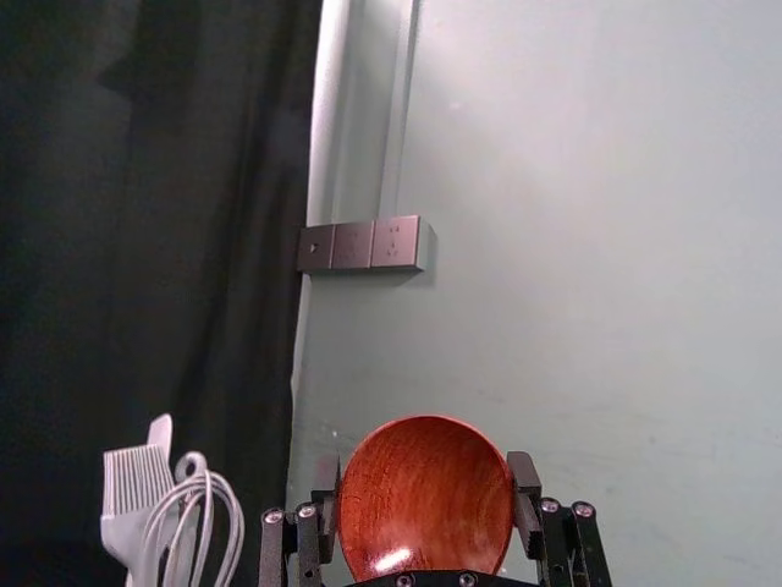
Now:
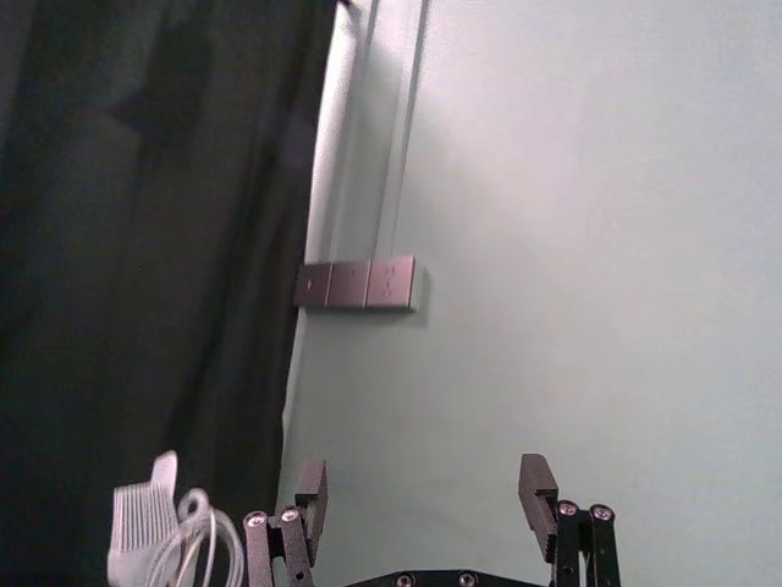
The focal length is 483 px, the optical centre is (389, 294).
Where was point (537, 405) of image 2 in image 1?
[549, 362]
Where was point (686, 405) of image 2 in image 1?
[705, 357]
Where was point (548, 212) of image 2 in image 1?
[558, 161]
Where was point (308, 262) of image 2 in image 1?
[310, 224]
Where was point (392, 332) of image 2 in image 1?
[399, 293]
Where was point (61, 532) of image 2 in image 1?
[76, 500]
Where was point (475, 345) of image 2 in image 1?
[485, 303]
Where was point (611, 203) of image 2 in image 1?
[626, 149]
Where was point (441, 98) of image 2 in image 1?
[443, 46]
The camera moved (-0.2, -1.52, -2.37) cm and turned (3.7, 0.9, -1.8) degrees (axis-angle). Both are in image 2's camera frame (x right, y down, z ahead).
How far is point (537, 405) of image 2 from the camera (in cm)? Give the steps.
Match in image 1: (549, 362)
Lens distortion: small
With the camera's turn undone = (549, 362) rotated by (-3.7, -0.9, 1.8) degrees = (540, 399)
Parallax in y = 399 - 405 = -6 px, too small to triangulate
Depth ≈ 70.2 cm
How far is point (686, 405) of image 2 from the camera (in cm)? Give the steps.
Match in image 1: (705, 357)
Lens distortion: small
With the camera's turn undone = (705, 357) rotated by (-3.7, -0.9, 1.8) degrees = (695, 398)
Parallax in x = 695 - 686 = 9 px, too small to triangulate
Depth ≈ 60.9 cm
